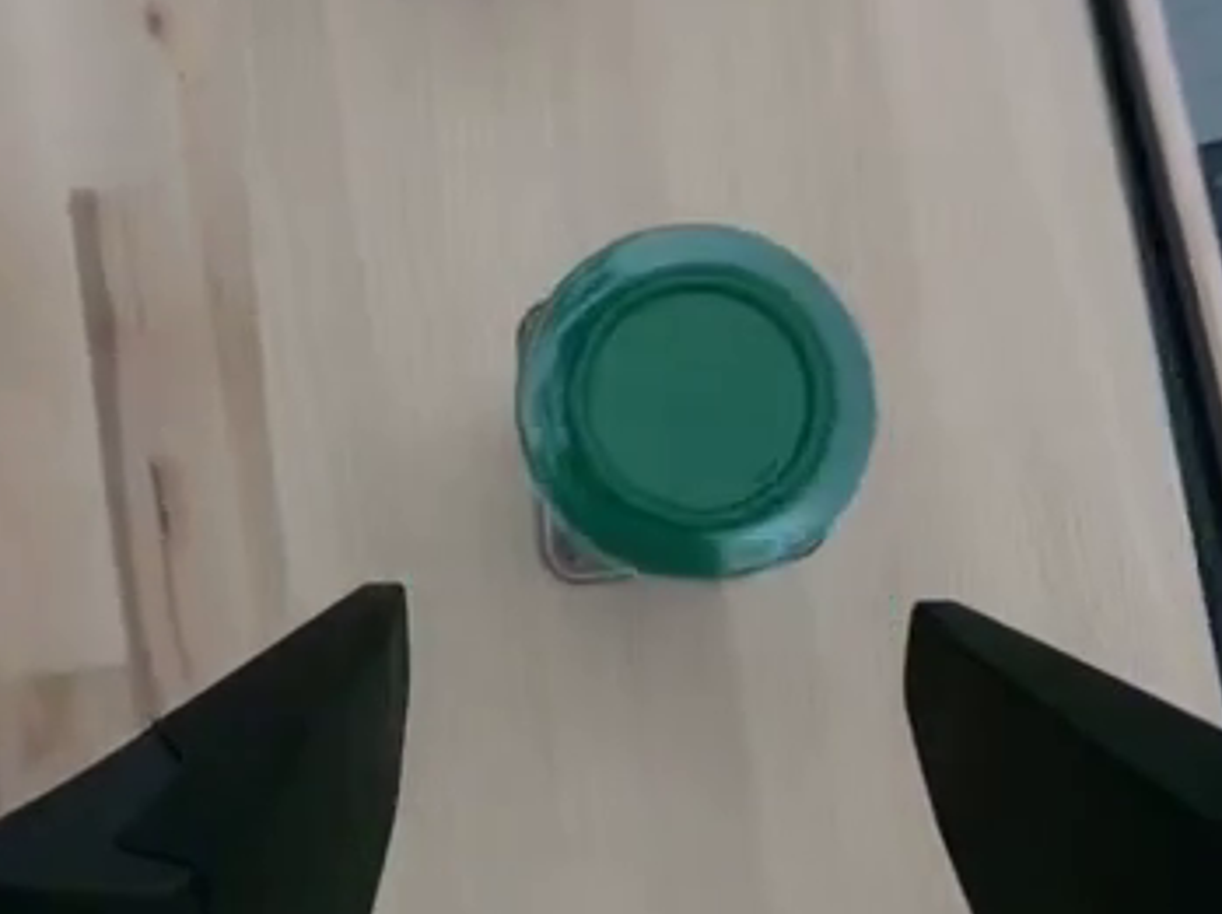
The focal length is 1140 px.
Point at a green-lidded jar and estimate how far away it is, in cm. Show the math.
Position in the image: (695, 404)
Edge pixels: (512, 407), (873, 398)
Size in the image = √((873 − 512)² + (407 − 398)²) = 361 px
Real size ≈ 4.5 cm
Depth = focal length × real size ÷ size in the image = 1140 × 4.5 ÷ 361 = 14.2 cm
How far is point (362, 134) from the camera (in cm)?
25.4
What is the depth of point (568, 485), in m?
0.14
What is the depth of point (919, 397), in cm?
24.9
